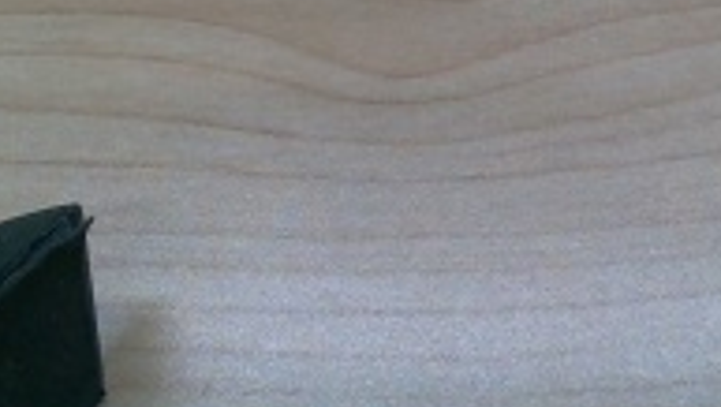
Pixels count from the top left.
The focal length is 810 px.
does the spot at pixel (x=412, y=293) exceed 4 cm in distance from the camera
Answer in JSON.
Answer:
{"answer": true}
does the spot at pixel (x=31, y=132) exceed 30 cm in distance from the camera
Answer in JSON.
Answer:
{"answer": false}
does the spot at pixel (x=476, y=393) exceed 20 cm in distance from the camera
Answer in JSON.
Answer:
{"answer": false}
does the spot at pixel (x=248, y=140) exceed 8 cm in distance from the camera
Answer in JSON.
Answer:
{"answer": true}
